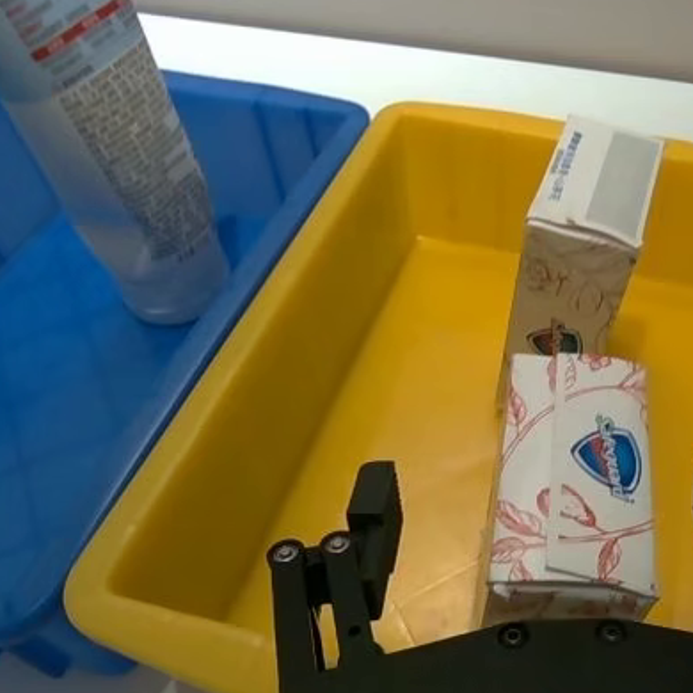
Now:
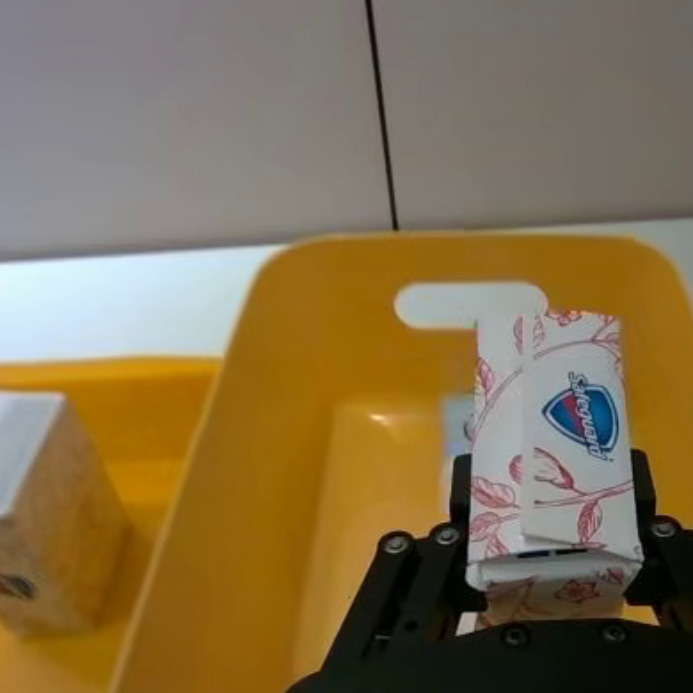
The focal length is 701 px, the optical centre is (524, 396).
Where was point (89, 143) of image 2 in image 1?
out of view
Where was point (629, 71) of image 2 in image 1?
out of view
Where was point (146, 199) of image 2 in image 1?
[610, 2]
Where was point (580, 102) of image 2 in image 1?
out of view
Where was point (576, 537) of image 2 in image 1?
moved
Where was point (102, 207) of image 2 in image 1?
[561, 3]
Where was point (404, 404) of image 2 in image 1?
out of view
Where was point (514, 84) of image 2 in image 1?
out of view
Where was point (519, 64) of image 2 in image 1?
out of view
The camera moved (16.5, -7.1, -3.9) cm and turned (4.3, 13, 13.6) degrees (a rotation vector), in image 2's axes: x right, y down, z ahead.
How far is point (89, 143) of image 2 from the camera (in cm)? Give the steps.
Match in image 1: out of view, so can't triangulate
Depth: about 45.2 cm
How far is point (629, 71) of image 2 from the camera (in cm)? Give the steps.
Match in image 1: out of view, so can't triangulate
Depth: about 46.2 cm
